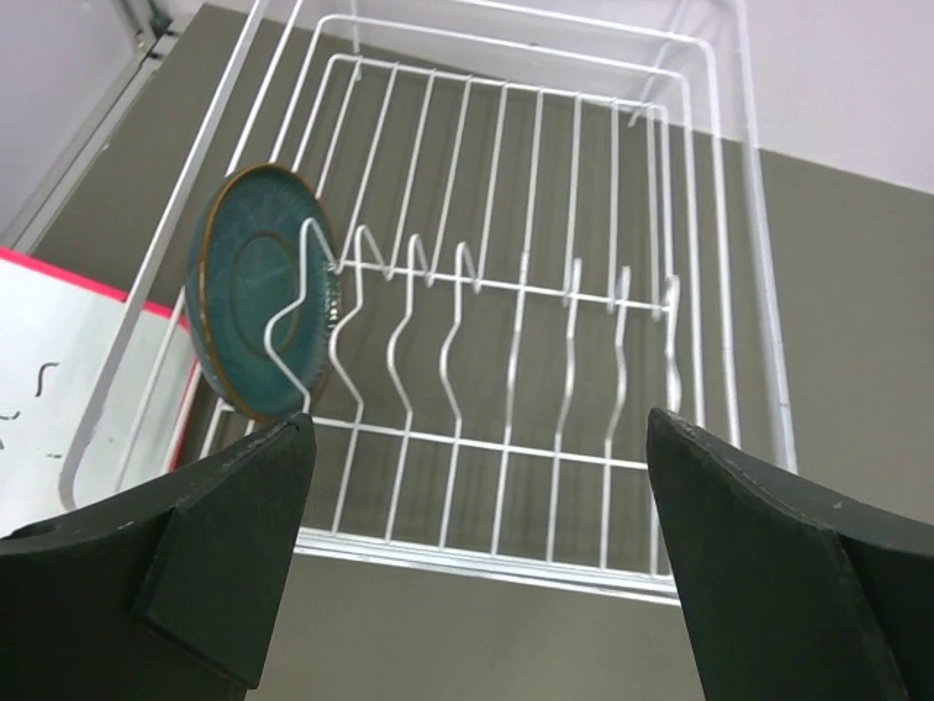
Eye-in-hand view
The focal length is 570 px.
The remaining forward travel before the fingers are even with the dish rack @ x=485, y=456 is 97 millimetres.
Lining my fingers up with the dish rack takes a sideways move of 5 millimetres right.
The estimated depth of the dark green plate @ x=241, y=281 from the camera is 292 millimetres.
